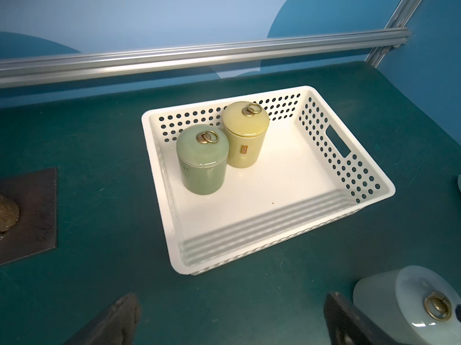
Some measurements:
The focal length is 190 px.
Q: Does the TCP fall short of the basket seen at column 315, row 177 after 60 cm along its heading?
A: No
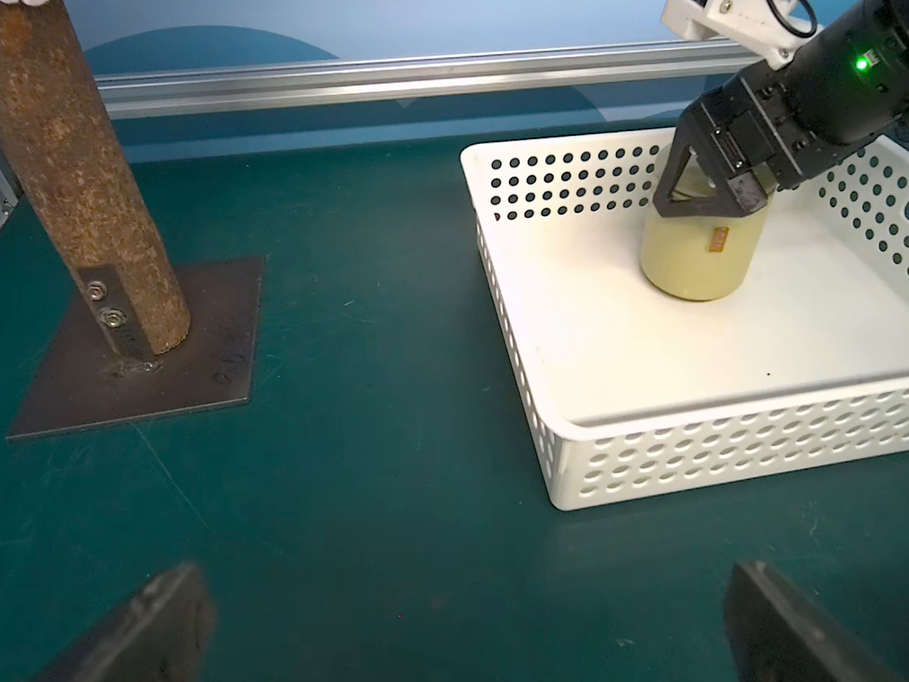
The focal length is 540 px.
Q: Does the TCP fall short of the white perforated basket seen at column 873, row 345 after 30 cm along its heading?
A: No
